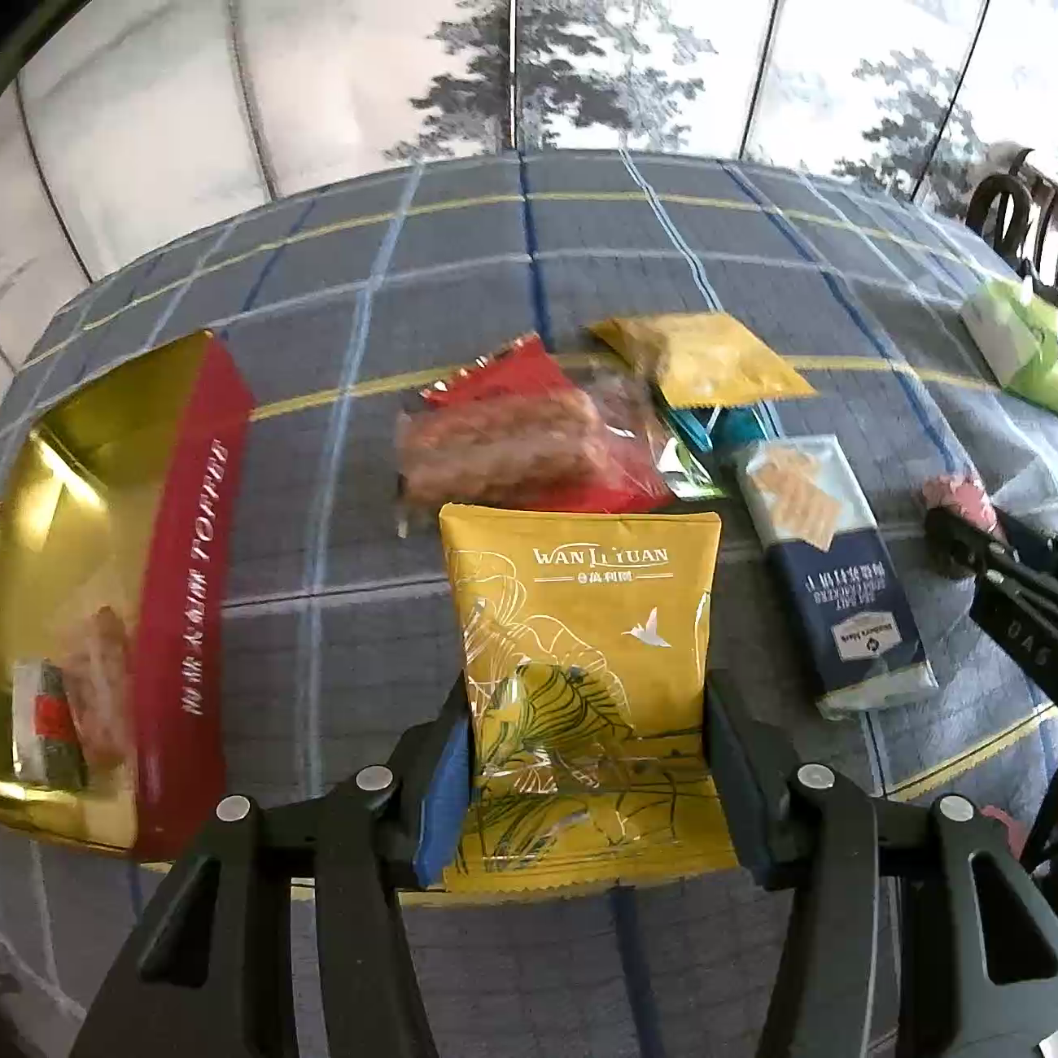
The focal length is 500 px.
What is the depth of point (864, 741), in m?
0.16
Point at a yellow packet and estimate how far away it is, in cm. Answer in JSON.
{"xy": [704, 361], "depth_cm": 19.1}
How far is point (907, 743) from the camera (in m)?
0.16
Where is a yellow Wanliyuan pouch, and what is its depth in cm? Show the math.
Position in the image: (582, 615)
Endpoints: (469, 698), (702, 695)
Span in the image = √((702 - 469)² + (698 - 695)²) = 233 px
True span ≈ 5.0 cm
Depth = focal length · true span / span in the image = 500 · 5.0 / 233 = 10.7 cm
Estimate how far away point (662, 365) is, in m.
0.18
